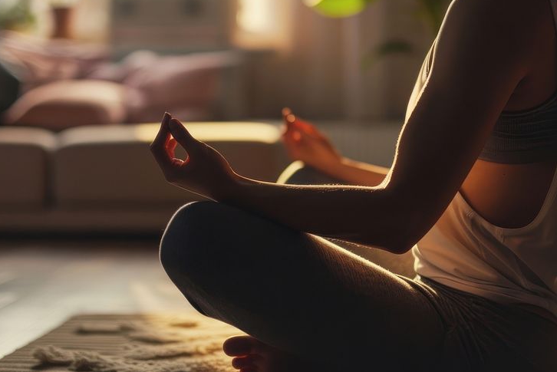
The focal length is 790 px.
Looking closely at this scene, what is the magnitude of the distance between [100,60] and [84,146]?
2.81 ft

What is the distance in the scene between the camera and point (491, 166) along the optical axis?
93 cm

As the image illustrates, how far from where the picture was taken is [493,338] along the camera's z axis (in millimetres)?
963

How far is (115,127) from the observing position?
2.97m

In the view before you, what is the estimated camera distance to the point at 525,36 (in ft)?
2.74

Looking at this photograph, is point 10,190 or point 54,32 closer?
point 10,190

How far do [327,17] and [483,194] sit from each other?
3258mm

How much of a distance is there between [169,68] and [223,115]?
0.97 feet

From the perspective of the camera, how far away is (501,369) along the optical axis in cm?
98

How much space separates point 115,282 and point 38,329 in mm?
496

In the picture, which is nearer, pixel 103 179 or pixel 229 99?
pixel 103 179

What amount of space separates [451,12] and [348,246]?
0.48m

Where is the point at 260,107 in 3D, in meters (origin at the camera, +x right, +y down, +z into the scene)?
(-0.10, -0.42, 4.21)

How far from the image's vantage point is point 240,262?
881 mm

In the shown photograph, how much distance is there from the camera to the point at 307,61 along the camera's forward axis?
412cm

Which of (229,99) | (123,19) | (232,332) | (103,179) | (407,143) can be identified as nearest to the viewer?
(407,143)

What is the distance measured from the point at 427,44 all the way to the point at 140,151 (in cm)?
197

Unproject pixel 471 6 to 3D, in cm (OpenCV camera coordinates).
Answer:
(20, -19, 84)

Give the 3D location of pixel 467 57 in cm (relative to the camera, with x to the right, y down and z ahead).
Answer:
(20, -13, 82)

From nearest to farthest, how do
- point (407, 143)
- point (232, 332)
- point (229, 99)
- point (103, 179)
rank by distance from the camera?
point (407, 143) → point (232, 332) → point (103, 179) → point (229, 99)

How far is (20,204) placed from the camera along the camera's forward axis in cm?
276

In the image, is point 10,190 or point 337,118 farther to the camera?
point 337,118

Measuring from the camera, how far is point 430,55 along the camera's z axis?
3.08 ft
